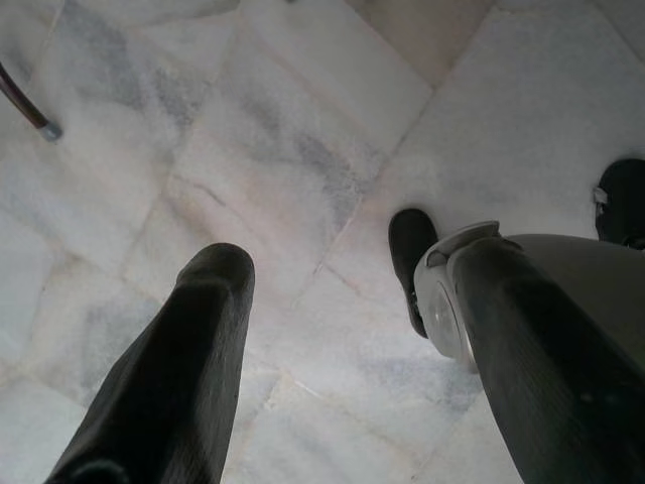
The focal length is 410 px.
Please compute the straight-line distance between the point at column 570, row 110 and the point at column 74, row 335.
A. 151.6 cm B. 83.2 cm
B. 83.2 cm

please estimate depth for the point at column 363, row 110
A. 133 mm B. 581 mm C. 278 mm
B. 581 mm

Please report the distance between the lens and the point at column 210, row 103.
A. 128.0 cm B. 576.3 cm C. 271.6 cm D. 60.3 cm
D. 60.3 cm

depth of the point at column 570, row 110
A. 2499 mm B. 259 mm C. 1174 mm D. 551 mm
D. 551 mm

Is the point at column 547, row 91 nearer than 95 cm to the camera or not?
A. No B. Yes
B. Yes

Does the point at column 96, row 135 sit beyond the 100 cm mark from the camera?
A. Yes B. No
B. No

